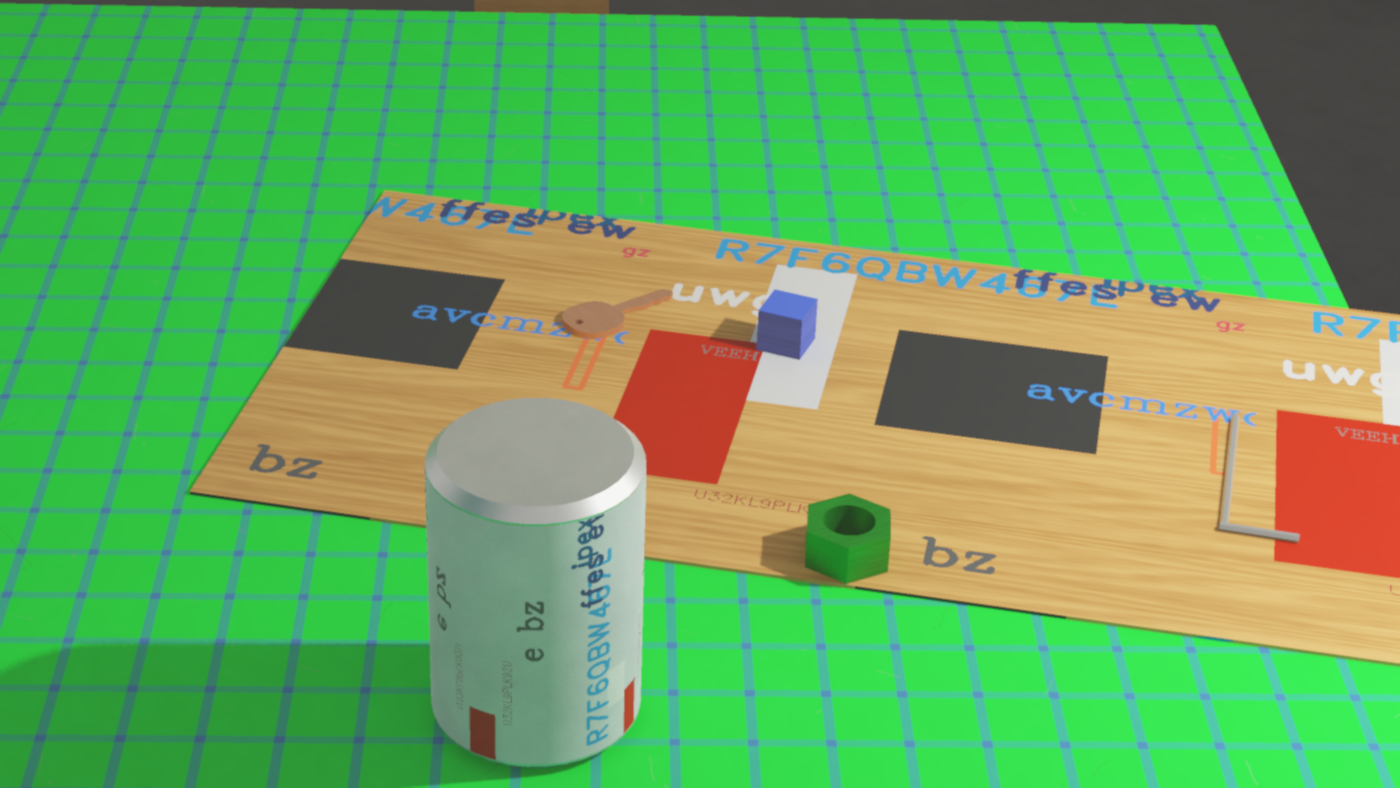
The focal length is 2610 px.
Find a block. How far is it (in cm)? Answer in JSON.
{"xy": [787, 324], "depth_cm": 112.6}
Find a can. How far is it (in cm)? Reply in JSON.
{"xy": [535, 580], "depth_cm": 85.4}
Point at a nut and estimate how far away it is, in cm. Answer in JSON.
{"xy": [848, 538], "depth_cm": 99.1}
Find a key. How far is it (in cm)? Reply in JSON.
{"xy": [607, 315], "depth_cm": 115.4}
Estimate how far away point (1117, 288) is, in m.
1.195
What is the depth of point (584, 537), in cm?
85.0
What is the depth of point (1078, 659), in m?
0.963
